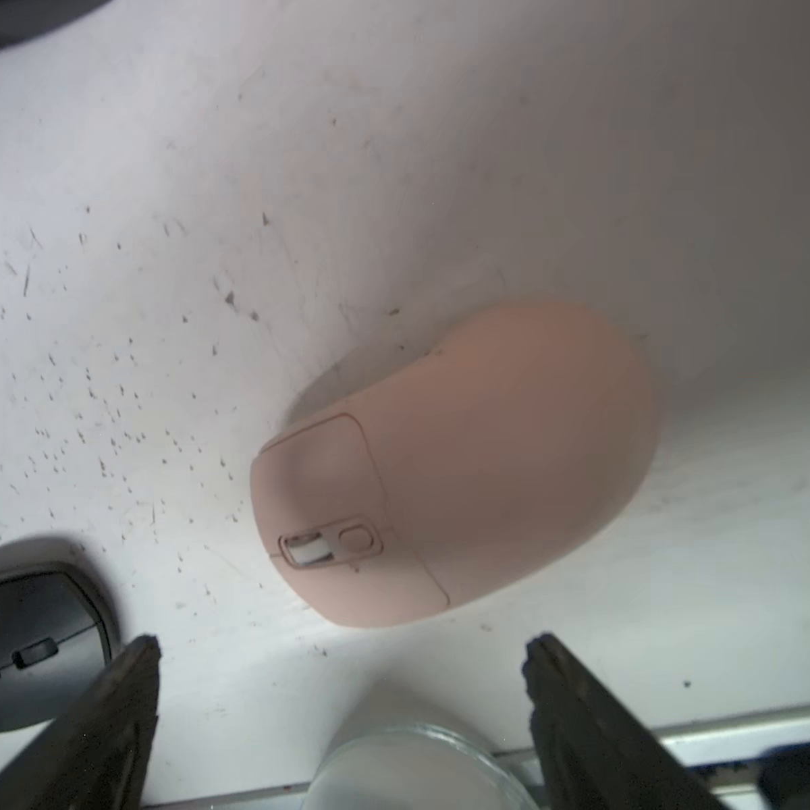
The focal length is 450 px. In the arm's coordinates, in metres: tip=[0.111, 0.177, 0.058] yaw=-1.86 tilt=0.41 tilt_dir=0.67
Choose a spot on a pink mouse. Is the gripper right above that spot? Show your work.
Pink mouse: at (458, 470)
Going straight down, the gripper lands at: (374, 598)
Offset right in the picture ≈ 0.018 m
Offset up in the picture ≈ 0.034 m
Picture right, in the arm's axes = (cos(yaw), sin(yaw)) = (cos(-1.86), sin(-1.86)) = (-0.285, -0.958)
Picture up, in the arm's axes = (-sin(yaw), cos(yaw)) = (0.958, -0.285)
Move = offset right × picture right + offset up × picture up = 0.018 × (-0.285, -0.958) + 0.034 × (0.958, -0.285) = (0.027, -0.027) m
Target = tip + move = (0.111, 0.177) + (0.027, -0.027) = (0.138, 0.150) m
Length of the move = √(0.027² + (-0.027)²) = 0.038 m
Lined up (within 0.02 m)? 0.038 ≥ 0.02, so no
